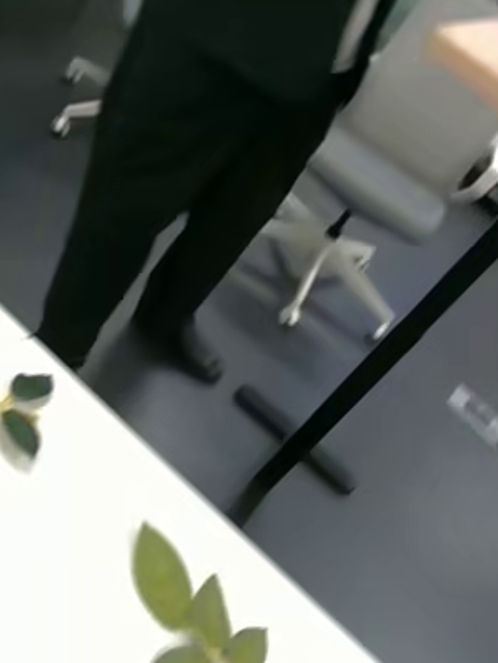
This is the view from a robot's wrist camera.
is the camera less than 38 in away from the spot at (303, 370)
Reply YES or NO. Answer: NO
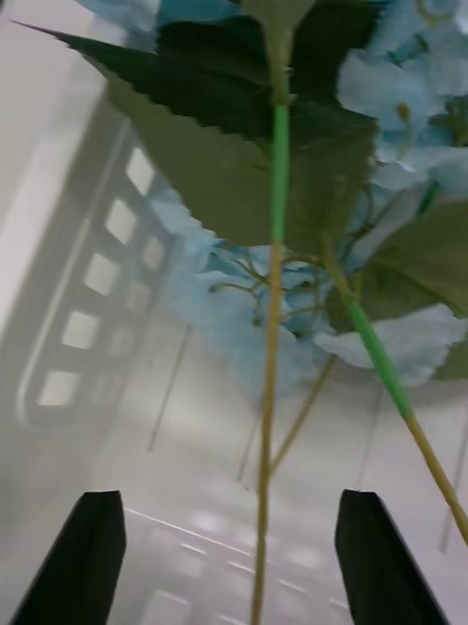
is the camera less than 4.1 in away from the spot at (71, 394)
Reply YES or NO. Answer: NO
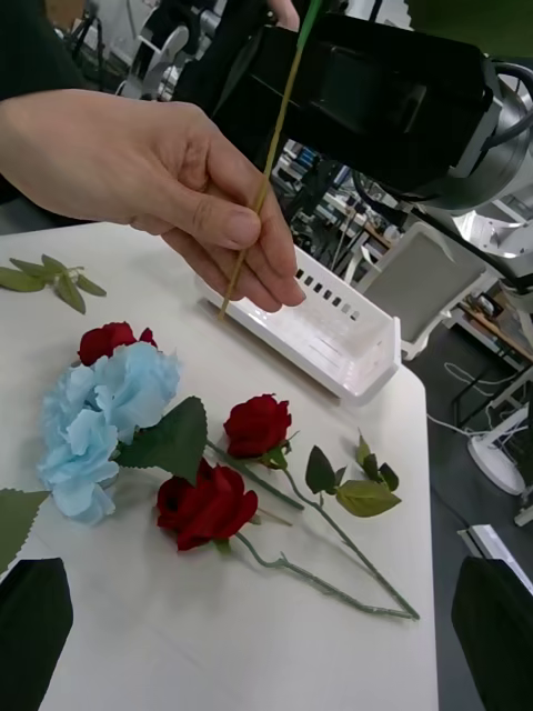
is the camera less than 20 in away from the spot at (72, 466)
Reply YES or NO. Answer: YES
